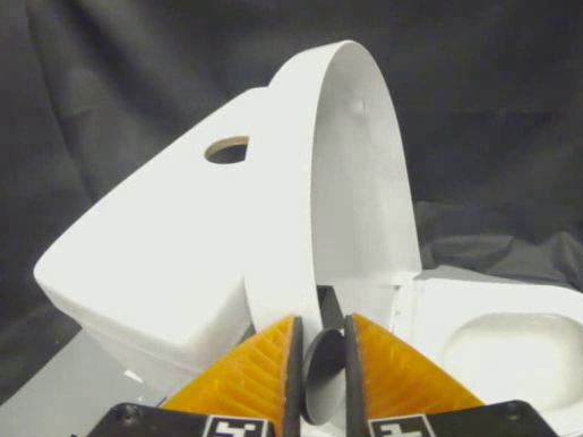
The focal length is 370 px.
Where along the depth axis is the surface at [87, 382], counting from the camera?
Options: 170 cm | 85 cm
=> 85 cm
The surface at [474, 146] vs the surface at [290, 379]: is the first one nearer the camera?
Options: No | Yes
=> No
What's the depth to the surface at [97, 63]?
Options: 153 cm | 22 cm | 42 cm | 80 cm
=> 80 cm
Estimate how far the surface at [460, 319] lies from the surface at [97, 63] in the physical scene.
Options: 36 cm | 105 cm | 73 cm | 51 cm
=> 105 cm
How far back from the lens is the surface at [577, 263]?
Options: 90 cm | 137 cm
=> 90 cm
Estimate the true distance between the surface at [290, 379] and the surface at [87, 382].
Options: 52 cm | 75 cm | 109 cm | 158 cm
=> 109 cm
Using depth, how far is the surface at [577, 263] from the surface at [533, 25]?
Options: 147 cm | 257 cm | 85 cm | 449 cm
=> 85 cm
